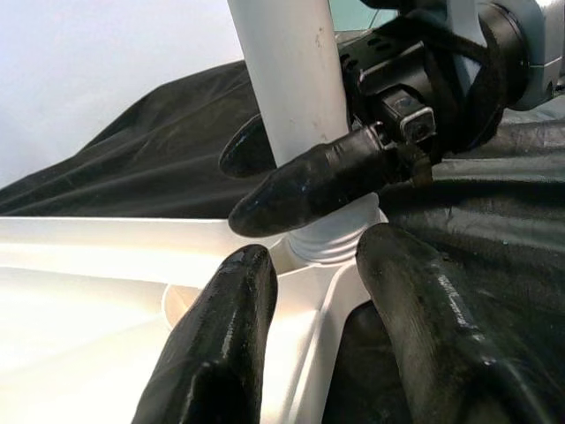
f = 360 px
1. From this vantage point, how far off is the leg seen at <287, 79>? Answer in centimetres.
approximately 13.2 centimeters
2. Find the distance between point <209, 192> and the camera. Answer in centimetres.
approximately 31.1 centimeters
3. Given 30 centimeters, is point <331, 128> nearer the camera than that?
yes
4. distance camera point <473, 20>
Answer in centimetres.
approximately 12.6 centimeters
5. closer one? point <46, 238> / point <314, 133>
point <314, 133>
